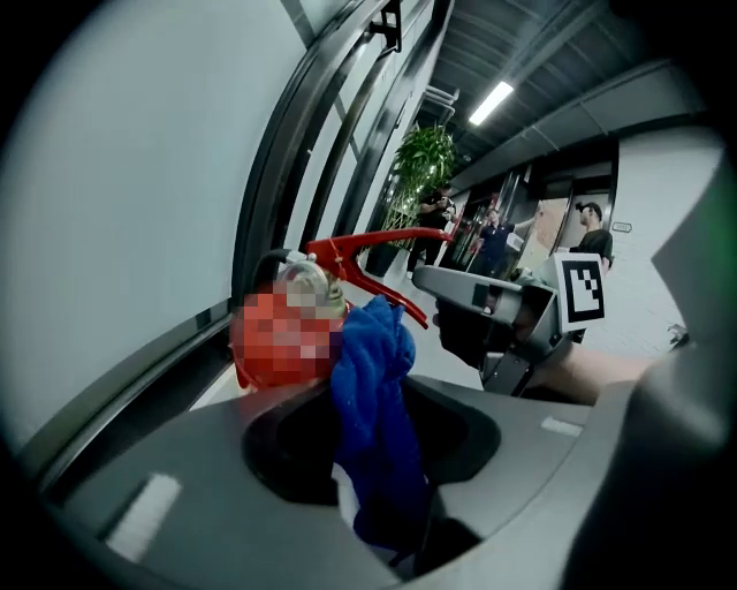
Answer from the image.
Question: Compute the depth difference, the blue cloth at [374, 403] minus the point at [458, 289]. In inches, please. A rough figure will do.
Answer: roughly -3 inches

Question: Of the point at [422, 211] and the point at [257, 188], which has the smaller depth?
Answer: the point at [257, 188]

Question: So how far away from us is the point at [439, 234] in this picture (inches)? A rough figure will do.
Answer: roughly 4 inches

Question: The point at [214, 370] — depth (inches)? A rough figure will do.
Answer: roughly 14 inches

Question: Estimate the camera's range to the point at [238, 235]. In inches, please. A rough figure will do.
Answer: roughly 12 inches

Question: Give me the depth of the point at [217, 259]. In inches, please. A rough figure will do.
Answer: roughly 11 inches

